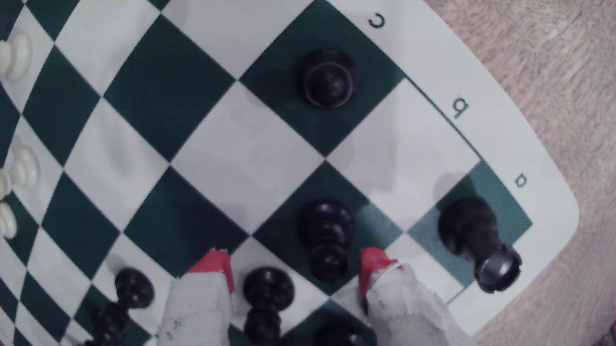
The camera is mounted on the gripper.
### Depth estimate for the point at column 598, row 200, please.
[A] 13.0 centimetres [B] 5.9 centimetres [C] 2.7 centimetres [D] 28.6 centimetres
A

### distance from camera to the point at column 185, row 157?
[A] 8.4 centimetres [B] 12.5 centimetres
B

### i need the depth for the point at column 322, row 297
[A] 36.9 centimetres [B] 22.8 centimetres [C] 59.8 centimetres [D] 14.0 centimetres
D

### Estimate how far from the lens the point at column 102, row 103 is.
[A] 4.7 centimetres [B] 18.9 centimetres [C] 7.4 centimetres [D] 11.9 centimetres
D

